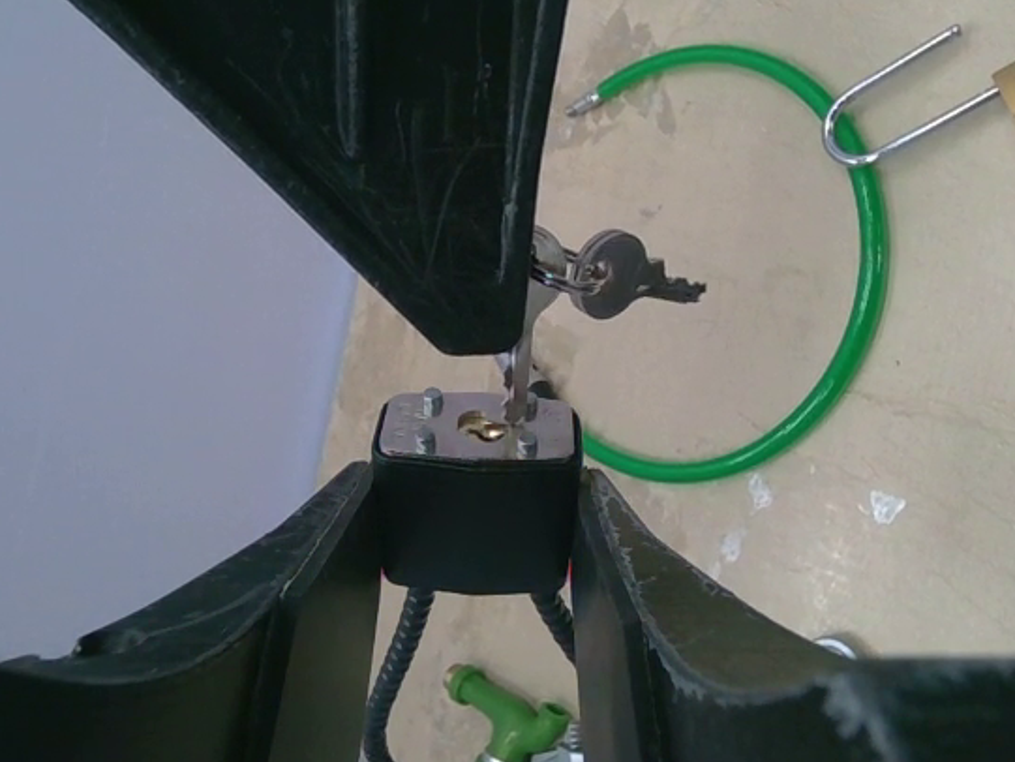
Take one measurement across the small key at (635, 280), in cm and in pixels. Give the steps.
Actual size ≈ 1.1 cm
Opposite edges: (610, 318), (650, 259)
Size in the image = √((650 - 610)² + (318 - 259)²) = 71 px
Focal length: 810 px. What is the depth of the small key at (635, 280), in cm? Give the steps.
Distance from the camera = focal length · actual size / size in the image = 810 · 1.1 / 71 = 12.5 cm
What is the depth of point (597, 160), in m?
0.568
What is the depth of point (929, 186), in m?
0.404
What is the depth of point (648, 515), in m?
0.501
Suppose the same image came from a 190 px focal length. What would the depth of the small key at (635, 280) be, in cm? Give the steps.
Distance from the camera = focal length · actual size / size in the image = 190 · 1.1 / 71 = 2.9 cm
